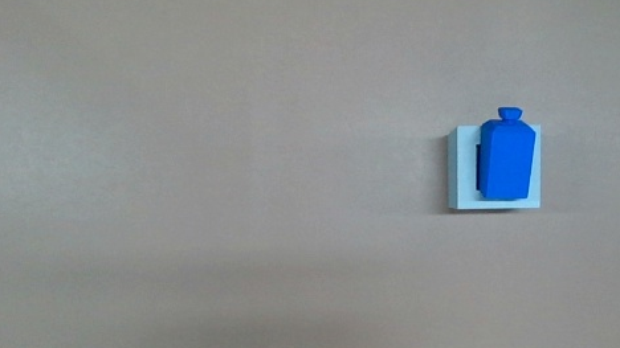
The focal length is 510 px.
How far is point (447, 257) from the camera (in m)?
0.643
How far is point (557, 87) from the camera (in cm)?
62.6
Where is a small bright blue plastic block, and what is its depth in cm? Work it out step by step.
Pixel: (508, 139)
Edge pixels: (502, 199), (510, 108)
Span in the image = sqrt((510 - 502)^2 + (199 - 108)^2) = 91 px
Physical span ≈ 9.1 cm
Distance from the camera = focal length * physical span / span in the image = 510 * 9.1 / 91 = 51.0 cm
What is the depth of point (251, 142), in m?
0.635
